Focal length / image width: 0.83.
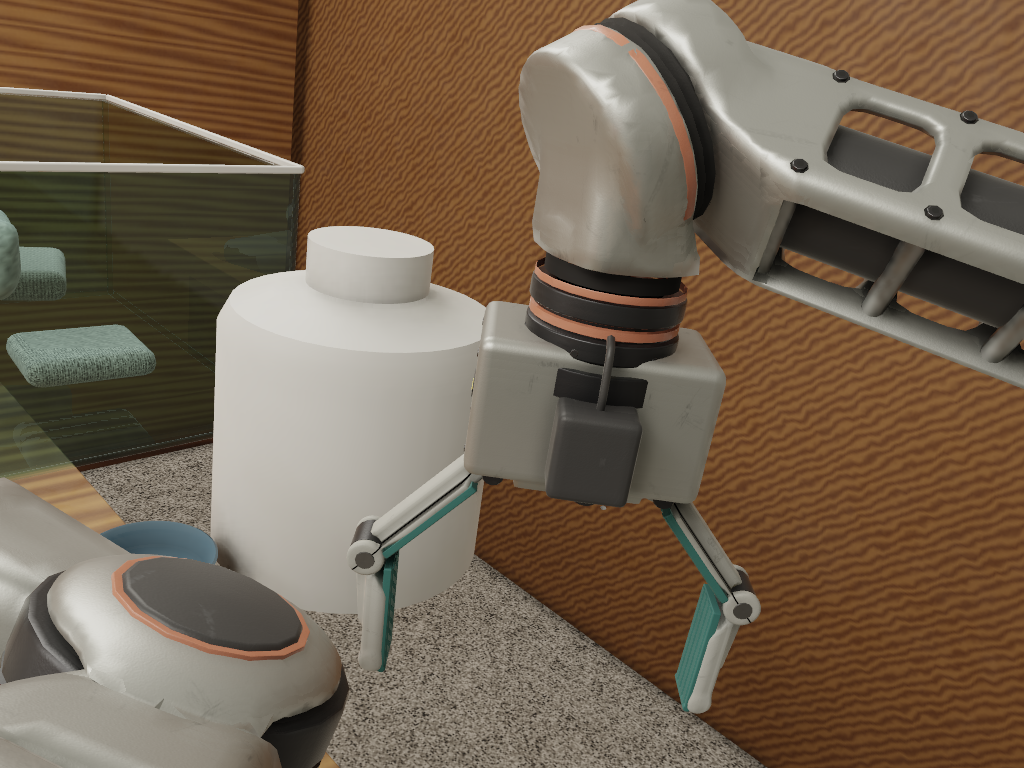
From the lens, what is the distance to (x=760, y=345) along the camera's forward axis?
60.49 inches

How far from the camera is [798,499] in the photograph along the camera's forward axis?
153.2 cm

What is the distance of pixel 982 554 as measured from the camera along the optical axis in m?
1.323

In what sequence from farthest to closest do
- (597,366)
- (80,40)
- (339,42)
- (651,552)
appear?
(339,42)
(80,40)
(651,552)
(597,366)

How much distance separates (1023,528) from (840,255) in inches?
47.20

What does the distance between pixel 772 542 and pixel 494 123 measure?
1.072 metres

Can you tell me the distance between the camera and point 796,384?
1.499 meters

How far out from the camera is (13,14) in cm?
186.2

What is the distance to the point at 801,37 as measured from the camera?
1395mm

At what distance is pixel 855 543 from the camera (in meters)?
1.468

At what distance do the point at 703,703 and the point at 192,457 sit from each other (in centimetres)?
230.0

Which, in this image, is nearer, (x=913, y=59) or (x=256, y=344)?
(x=256, y=344)

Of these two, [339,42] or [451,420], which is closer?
[451,420]

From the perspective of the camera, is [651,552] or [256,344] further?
[651,552]

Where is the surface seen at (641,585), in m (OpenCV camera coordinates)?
(0.276, 0.430, 1.828)

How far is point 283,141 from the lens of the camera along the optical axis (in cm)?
241.0

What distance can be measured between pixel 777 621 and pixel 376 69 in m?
1.613

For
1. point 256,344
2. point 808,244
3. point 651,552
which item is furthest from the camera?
point 651,552

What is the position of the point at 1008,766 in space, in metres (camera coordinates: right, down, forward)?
(0.779, 0.600, 1.346)

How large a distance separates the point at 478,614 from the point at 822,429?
0.920 metres

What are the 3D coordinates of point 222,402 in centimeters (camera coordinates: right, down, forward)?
(-24.7, 1.6, 73.2)

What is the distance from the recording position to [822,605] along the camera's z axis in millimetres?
1532

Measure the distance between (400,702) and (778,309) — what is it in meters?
1.042
